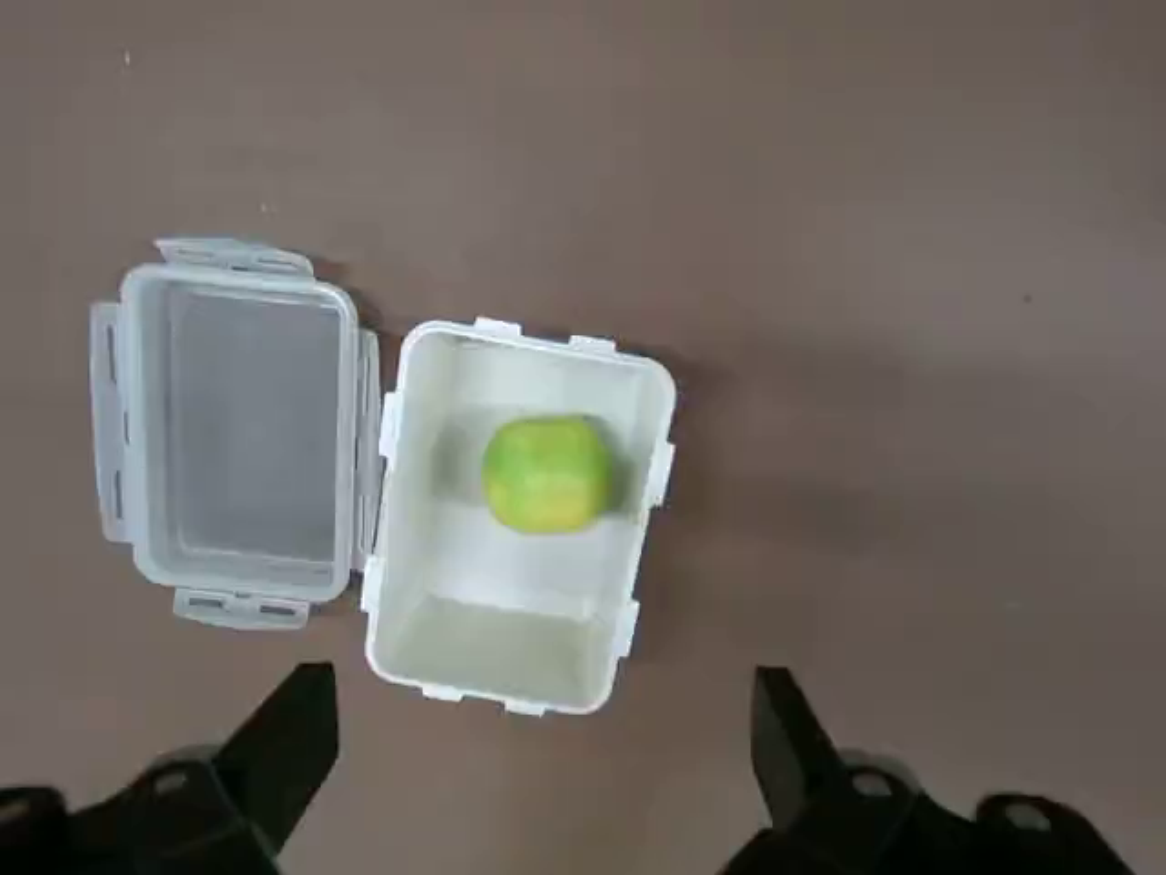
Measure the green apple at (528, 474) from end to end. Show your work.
Actual size ≈ 7.4 cm
Opposite edges: (483, 474), (611, 474)
Apparent size = 611 − 483 = 128 px
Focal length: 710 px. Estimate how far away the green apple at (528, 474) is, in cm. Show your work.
Distance from the camera = focal length × actual size ÷ apparent size = 710 × 7.4 ÷ 128 = 41.0 cm
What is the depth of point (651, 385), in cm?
40.3
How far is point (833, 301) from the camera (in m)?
0.468
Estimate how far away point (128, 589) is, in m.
0.524
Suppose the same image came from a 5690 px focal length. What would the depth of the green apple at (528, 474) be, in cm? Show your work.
Distance from the camera = focal length × actual size ÷ apparent size = 5690 × 7.4 ÷ 128 = 329.0 cm
